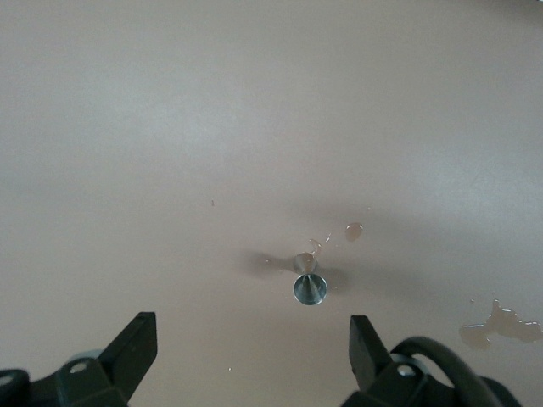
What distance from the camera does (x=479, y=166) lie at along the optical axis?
549mm

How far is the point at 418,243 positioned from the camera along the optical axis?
0.57m

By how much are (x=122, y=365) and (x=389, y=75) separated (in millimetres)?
553

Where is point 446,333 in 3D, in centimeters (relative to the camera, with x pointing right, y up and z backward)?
(31.1, -22.8, -58.7)

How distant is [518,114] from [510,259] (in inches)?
9.63

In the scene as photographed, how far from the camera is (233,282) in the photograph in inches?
23.04

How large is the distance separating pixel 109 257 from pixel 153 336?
50.1cm

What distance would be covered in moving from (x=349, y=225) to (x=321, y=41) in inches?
12.03

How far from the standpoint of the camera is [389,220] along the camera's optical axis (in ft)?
1.85

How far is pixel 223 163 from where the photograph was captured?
559 millimetres

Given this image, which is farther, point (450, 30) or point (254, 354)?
point (254, 354)

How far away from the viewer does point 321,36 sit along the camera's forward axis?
1.737 feet

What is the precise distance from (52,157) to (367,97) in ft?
1.80

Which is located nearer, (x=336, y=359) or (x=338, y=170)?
(x=338, y=170)

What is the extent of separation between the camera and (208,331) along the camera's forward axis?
599 millimetres

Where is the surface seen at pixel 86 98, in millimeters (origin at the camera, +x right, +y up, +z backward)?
(-318, 183, -552)

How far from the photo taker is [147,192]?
0.57 m

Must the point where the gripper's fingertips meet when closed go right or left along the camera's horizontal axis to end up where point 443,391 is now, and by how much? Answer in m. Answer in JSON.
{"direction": "right", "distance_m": 0.063}

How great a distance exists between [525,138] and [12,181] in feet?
2.89

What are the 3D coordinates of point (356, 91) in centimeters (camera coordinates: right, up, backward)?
(13.6, 19.1, -53.9)

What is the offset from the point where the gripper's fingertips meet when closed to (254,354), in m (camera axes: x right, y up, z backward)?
(-0.025, -0.208, -0.437)

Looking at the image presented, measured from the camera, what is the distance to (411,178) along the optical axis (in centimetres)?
55.4

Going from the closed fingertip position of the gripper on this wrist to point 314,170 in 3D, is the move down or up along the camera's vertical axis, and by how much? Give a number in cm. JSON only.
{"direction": "up", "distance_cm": 12.3}

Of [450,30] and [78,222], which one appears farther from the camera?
[78,222]

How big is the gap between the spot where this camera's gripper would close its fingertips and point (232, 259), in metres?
0.42
